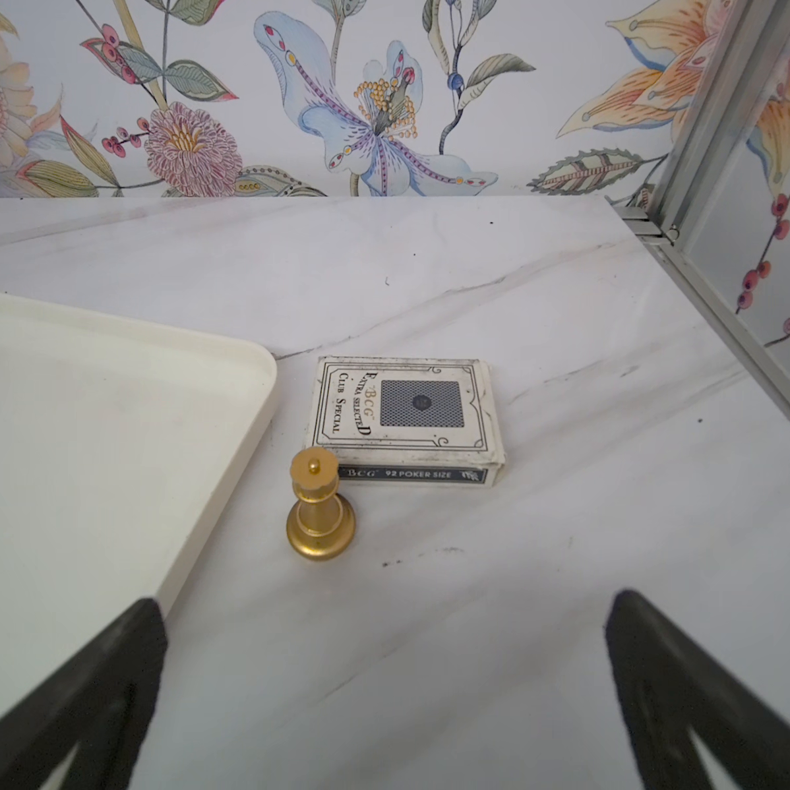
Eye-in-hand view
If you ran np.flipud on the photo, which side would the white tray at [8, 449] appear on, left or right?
left

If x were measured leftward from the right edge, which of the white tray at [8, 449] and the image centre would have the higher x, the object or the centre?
the object

